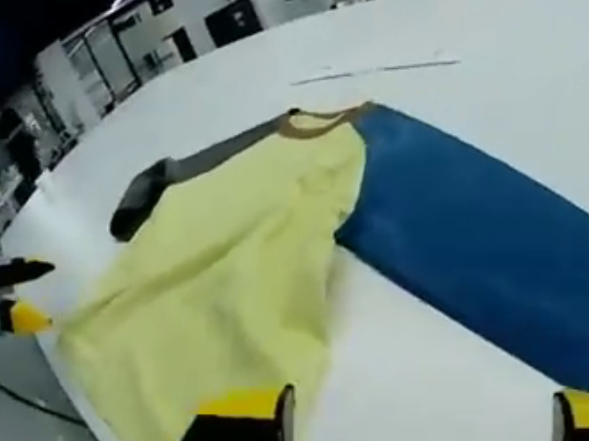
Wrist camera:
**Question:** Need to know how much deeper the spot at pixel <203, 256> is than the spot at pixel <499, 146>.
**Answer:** Looks like 0.069 meters.

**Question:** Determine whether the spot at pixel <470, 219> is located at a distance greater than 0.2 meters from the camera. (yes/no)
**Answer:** yes

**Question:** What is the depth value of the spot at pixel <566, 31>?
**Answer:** Somewhere near 0.411 meters.

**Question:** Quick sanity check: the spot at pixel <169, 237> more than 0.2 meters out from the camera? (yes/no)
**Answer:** yes

